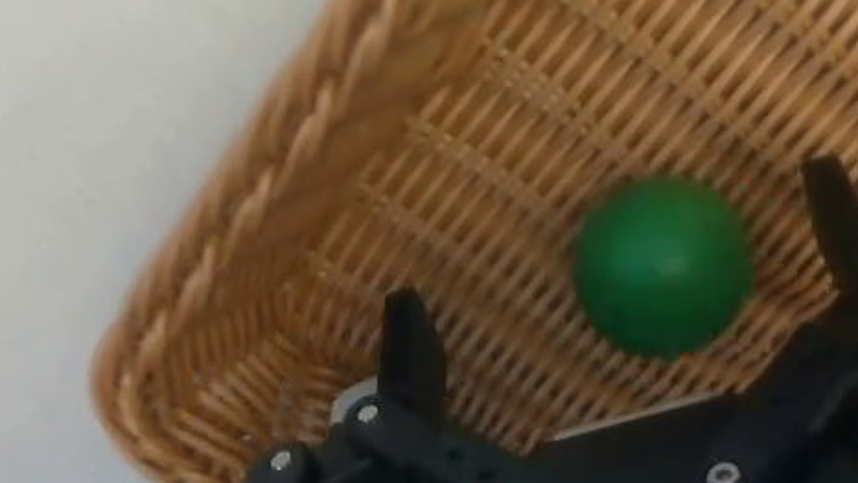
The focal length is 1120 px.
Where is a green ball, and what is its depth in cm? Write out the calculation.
Position in the image: (663, 257)
Endpoints: (575, 268), (752, 268)
Size in the image = 752 - 575 = 177 px
Actual size ≈ 4.3 cm
Depth = focal length * actual size / size in the image = 1120 * 4.3 / 177 = 27.2 cm
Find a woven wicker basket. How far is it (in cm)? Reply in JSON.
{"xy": [479, 85], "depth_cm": 27.7}
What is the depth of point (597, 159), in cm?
28.5
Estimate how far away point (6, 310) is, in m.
0.345
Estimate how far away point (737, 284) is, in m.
0.272
